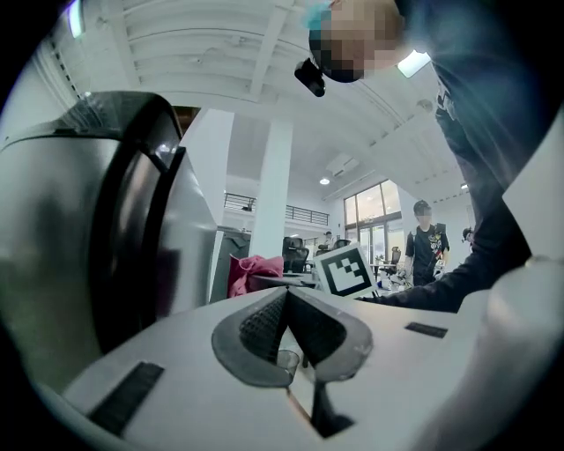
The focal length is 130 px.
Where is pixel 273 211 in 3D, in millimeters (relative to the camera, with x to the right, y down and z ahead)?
(-82, -77, 948)

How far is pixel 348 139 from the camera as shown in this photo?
1.599 metres

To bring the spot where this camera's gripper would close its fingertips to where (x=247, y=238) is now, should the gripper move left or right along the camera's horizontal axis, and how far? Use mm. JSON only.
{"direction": "left", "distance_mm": 381}

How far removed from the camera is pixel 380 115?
129.4 cm

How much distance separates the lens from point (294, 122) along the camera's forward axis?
1.148 metres

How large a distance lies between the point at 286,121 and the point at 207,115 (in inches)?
40.66

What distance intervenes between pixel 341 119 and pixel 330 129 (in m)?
0.256

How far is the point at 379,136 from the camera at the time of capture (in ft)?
5.369

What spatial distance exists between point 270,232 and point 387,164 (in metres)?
2.411

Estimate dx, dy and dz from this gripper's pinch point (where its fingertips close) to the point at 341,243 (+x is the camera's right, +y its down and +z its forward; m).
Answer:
(0.854, 0.270, 1.837)

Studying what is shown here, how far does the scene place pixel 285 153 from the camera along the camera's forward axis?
105.3cm

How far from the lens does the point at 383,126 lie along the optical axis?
1439 mm

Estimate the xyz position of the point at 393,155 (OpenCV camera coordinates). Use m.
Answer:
(1.886, -1.172, 1.810)

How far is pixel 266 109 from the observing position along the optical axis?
4.292ft

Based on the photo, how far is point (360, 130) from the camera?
5.260ft

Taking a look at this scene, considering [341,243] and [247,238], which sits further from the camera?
[341,243]

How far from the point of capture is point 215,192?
2820 mm

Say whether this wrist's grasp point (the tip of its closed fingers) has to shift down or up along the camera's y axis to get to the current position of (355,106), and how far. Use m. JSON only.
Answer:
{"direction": "up", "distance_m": 1.562}

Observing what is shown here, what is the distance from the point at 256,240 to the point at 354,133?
192.2 centimetres

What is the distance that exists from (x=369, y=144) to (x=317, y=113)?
0.976 meters

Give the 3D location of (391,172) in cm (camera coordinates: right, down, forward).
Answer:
(199.6, -94.6, 203.4)

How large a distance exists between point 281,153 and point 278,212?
0.508 metres
